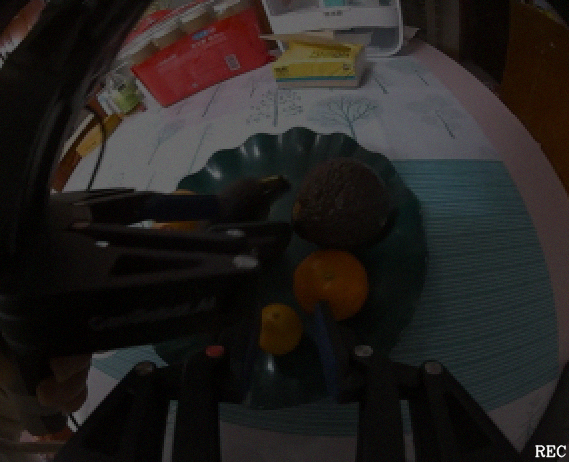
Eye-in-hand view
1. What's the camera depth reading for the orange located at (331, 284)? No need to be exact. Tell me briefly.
That's 12cm.
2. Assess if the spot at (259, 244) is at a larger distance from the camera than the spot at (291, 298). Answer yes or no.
no
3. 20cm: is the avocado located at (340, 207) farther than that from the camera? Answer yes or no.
no
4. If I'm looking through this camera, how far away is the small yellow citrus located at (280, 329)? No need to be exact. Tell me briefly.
It's roughly 12cm from the lens.
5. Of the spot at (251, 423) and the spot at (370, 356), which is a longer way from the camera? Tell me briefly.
That's the spot at (251, 423).
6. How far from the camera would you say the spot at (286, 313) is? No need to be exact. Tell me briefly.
12cm, roughly.
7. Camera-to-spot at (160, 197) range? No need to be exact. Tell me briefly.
14cm from the camera.
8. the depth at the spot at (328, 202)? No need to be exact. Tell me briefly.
The camera is 13cm from the spot at (328, 202).
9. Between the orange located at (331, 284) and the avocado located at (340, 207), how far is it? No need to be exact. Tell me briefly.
4cm
